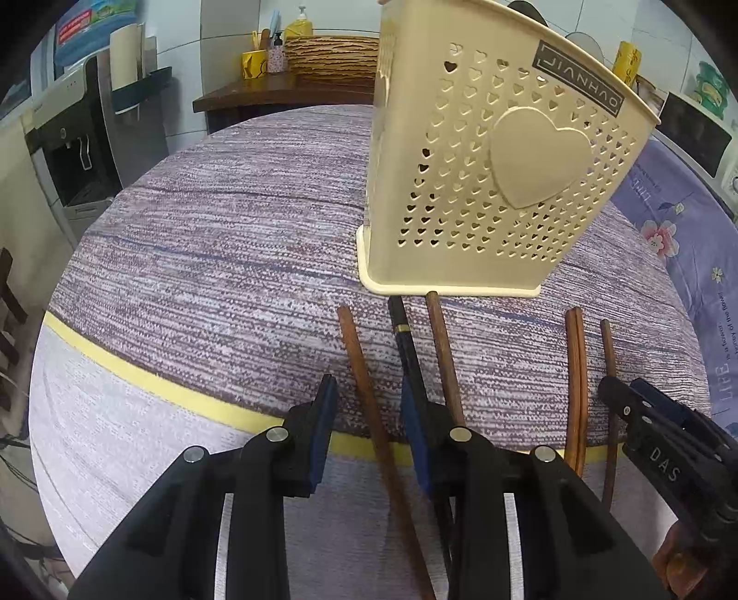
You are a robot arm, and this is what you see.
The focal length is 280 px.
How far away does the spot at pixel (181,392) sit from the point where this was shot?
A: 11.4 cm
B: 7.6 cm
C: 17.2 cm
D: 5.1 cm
A
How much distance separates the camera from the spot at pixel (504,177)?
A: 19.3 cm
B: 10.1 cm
B
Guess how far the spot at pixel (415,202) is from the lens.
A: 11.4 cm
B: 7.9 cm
A
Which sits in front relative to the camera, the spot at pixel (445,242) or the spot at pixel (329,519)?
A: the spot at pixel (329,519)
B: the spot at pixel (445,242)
A
